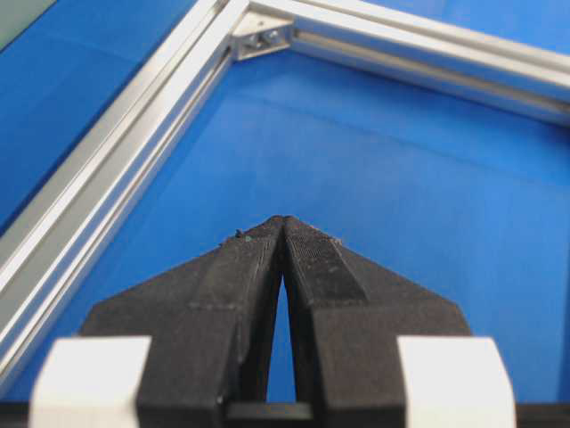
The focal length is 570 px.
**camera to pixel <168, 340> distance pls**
2.8 inches

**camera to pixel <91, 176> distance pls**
10.3 inches

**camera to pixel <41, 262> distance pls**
9.2 inches

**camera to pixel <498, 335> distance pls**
9.7 inches

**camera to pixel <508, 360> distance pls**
9.5 inches

